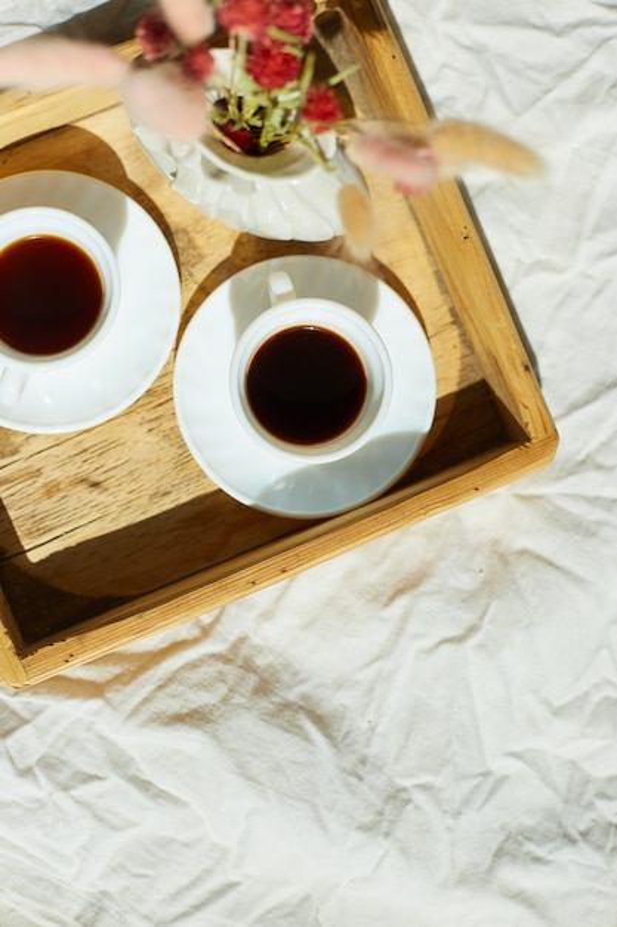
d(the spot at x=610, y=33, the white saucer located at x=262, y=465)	33.6 cm
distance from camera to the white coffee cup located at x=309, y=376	80.3 cm
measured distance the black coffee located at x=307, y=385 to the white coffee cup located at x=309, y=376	0.5 cm
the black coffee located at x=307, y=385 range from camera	80.5 cm
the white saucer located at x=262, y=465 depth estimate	81.2 cm
